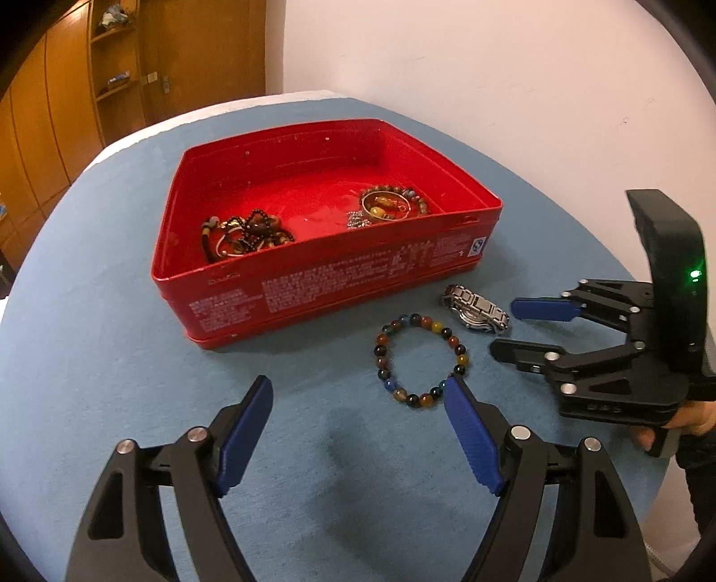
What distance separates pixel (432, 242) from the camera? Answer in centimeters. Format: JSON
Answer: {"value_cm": 17.8}
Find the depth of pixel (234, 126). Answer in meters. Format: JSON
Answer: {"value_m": 0.492}
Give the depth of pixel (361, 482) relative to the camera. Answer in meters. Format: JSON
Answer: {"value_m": 0.123}
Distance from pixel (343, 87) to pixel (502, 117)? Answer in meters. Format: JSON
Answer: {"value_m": 0.767}
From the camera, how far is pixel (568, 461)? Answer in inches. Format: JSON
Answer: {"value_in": 2.1}
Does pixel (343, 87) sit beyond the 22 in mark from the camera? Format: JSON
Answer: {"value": true}
